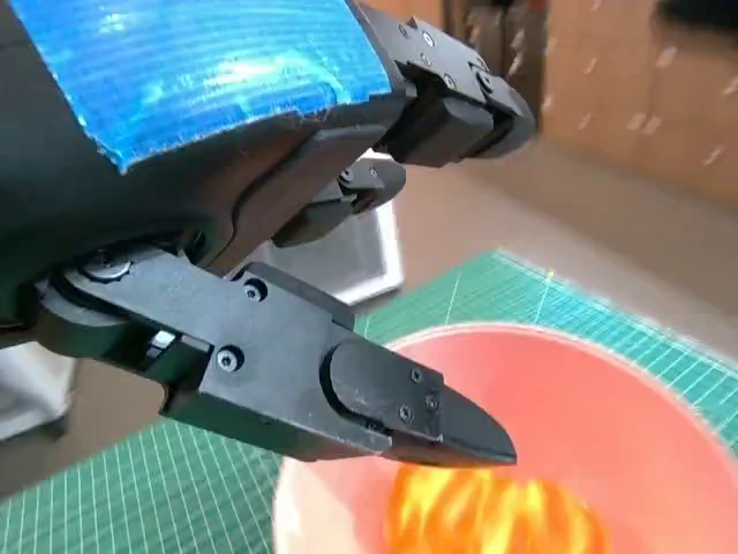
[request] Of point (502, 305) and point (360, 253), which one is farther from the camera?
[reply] point (360, 253)
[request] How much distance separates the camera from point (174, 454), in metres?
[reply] 0.364
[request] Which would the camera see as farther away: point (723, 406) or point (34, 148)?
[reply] point (723, 406)
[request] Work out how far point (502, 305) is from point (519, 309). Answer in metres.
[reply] 0.018
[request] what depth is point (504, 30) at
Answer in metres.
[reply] 2.155
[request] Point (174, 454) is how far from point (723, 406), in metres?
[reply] 0.415
